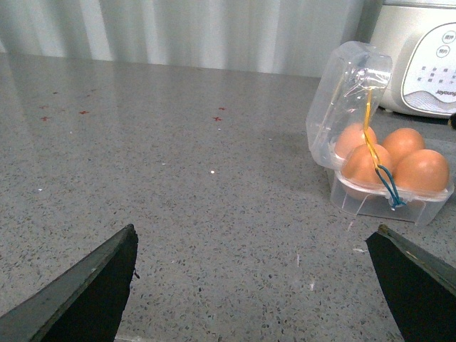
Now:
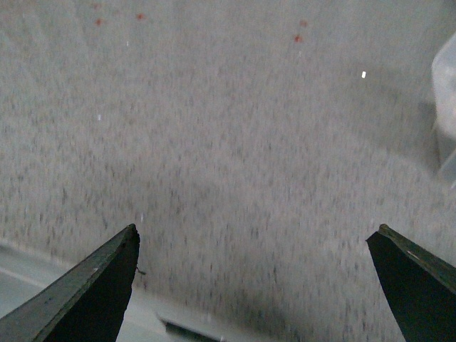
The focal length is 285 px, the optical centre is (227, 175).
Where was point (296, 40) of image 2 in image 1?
[215, 120]
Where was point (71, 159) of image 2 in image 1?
[9, 225]
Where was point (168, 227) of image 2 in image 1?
hidden
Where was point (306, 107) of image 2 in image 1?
[224, 165]
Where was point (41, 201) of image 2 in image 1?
out of view
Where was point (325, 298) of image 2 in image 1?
[244, 304]
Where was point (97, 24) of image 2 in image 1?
[43, 120]
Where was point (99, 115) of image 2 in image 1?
[40, 187]
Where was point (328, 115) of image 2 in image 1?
[243, 168]
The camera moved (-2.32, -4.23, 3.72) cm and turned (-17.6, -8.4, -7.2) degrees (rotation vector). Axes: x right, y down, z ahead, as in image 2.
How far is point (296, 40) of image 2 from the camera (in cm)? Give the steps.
In image 1: (215, 120)
Lens distortion: small
Without the rotation = (215, 120) rotated by (17.6, 8.4, 7.2) degrees = (272, 21)
Parallax in x = 272 - 296 = -24 px
Pixels from centre = 272 - 227 = 45 px
Depth = (focal length * move right - pixels from centre * move ahead) / parallax = (285 * (-2.32) - 45 * 3.72) / (-24) = (-661.2 - 167.4) / (-24) = -828.6 / (-24) = 34.5 cm
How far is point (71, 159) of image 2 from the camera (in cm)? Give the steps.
In image 1: (9, 225)
Lens distortion: small
Without the rotation = (9, 225) rotated by (17.6, 8.4, 7.2) degrees = (69, 113)
Parallax in y = 113 - 159 = -46 px
Pixels from centre = 113 - 175 = -62 px
Depth = (focal length * move down - pixels from centre * move ahead) / parallax = (285 * (-4.23) - (-62) * 3.72) / (-46) = (-1205.55 - (-230.64)) / (-46) = -974.91 / (-46) = 21.2 cm
